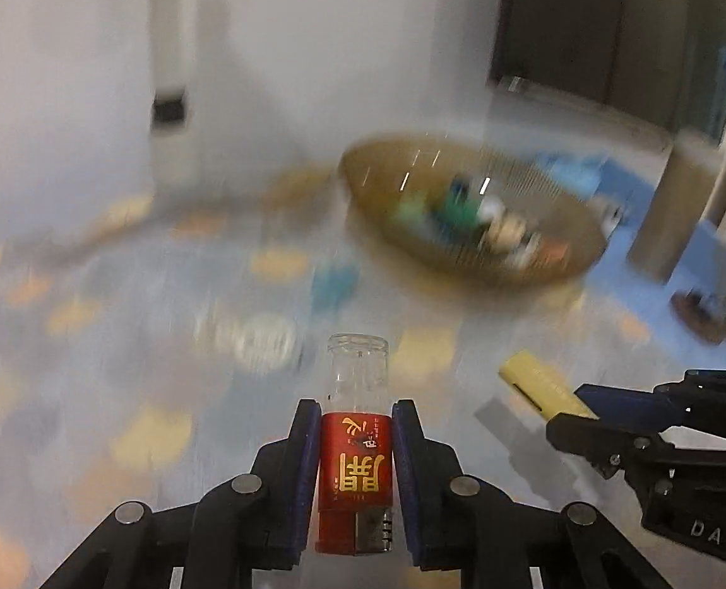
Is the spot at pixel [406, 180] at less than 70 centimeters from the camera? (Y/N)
Y

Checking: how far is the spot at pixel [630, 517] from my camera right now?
17.5 centimeters

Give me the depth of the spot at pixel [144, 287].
27.9 centimeters

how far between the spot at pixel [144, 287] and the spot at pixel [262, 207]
14.8 centimeters

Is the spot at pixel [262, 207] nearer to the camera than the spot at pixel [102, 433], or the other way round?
the spot at pixel [102, 433]

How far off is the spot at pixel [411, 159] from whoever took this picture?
42.8 centimeters

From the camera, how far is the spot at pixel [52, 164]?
31.2 centimeters

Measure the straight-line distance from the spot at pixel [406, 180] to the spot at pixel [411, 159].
2.7 centimeters

